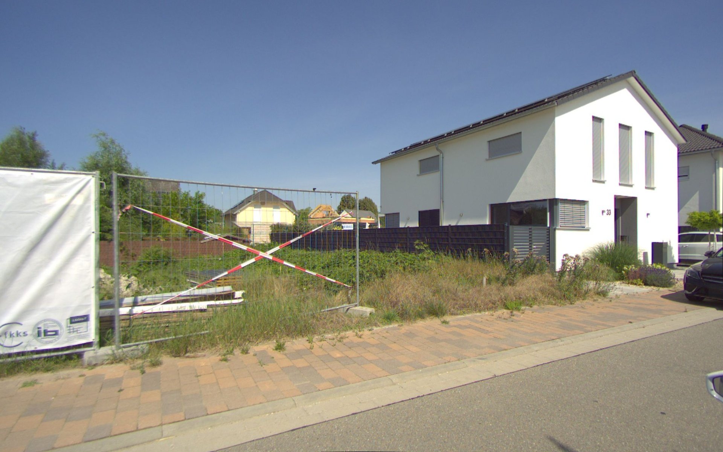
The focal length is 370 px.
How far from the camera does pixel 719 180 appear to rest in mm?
20248

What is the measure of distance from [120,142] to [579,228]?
109 ft

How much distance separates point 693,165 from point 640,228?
9.24 meters

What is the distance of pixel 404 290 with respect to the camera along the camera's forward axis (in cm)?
631

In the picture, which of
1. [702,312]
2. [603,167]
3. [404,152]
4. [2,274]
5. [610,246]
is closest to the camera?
[2,274]

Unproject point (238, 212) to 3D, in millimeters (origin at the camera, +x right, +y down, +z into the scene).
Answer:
(-17296, -2122, 51127)

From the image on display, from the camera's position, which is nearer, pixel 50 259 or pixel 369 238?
pixel 50 259

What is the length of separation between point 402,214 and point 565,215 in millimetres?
8469

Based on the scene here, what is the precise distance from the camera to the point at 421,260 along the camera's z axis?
10256 mm

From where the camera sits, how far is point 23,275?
11.9 feet

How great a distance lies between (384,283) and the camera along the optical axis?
6544mm

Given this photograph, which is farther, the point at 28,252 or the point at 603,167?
the point at 603,167

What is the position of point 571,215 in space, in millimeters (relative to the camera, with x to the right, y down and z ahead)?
(7377, -450, 13232)

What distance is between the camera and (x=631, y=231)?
15.1 metres

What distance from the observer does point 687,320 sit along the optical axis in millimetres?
6266

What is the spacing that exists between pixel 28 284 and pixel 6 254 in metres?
0.33

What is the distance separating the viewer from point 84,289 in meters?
3.86

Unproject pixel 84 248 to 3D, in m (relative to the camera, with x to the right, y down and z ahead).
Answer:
(-2.91, 0.20, 3.86)

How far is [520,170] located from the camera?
13.6m

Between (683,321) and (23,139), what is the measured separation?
37.7m

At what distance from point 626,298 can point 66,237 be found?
9.80 m

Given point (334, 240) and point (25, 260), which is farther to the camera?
point (334, 240)

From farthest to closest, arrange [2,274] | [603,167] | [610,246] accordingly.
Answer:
[603,167] > [610,246] > [2,274]
